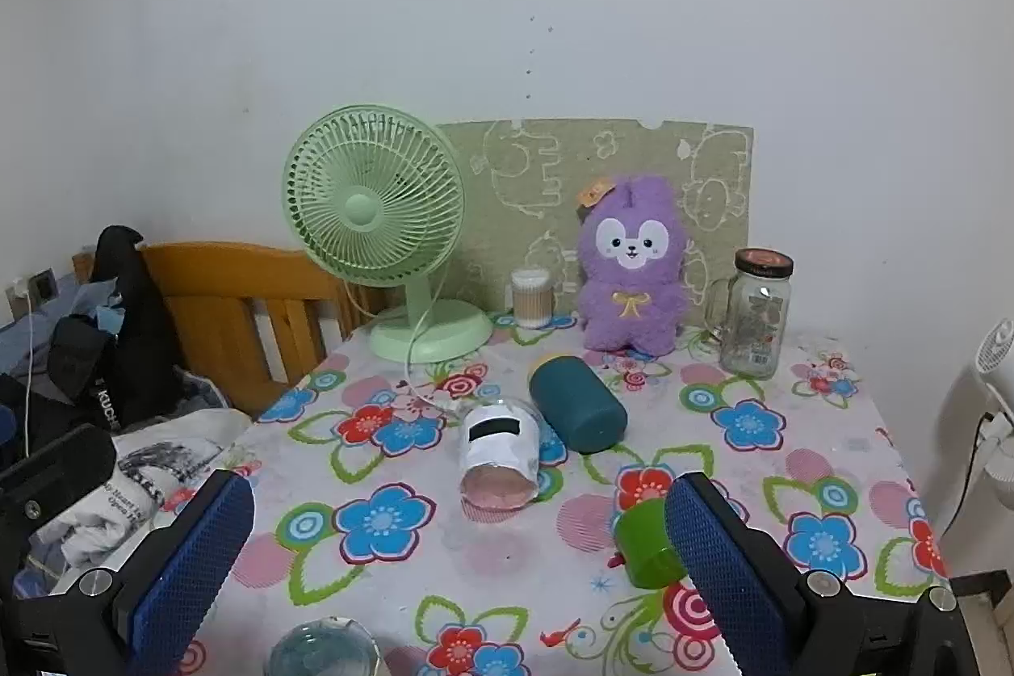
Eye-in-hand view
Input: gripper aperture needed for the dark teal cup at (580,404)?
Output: The estimated width of the dark teal cup at (580,404) is 0.06 metres.
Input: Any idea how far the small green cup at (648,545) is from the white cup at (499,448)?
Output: A string stretched from the small green cup at (648,545) to the white cup at (499,448) would measure 0.13 metres.
